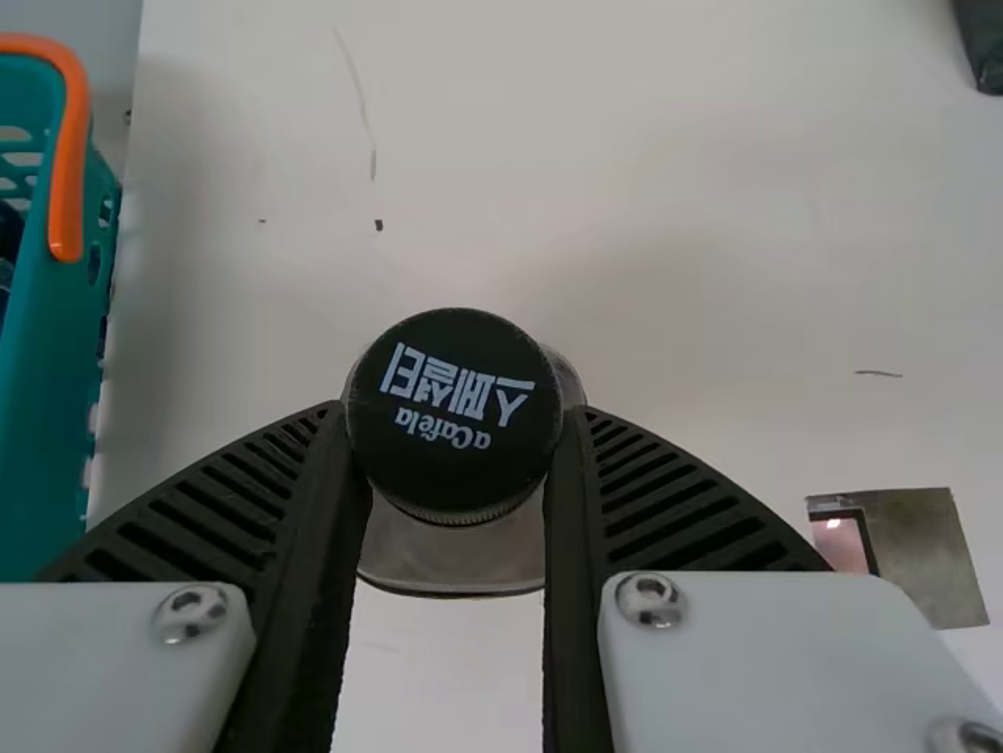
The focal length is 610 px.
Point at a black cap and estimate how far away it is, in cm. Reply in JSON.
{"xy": [455, 396], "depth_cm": 11.1}
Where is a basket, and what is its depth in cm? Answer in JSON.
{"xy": [57, 181], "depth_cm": 23.4}
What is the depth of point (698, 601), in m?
0.07
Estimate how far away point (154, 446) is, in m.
0.27
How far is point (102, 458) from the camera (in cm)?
26.7
